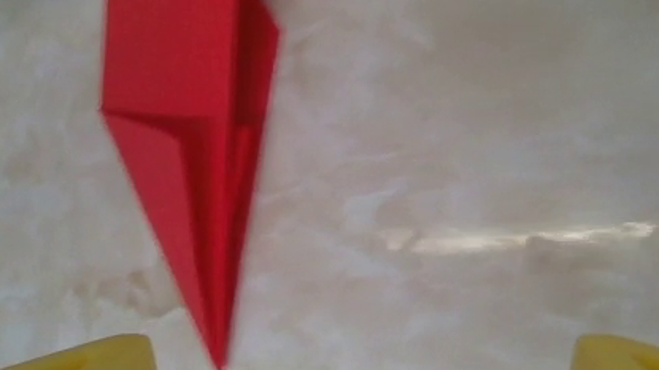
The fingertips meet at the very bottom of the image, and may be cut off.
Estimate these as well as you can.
How far into the scene is the paper plane located at column 192, row 34, counting from the camera? (in cm) Tell me briefly.
About 23.5 centimeters.

The paper plane located at column 192, row 34: lateral and vertical shift needed to align the TCP? (in cm) Tell me briefly.
Go 6.3 centimeters left and 0.2 centimeters up.

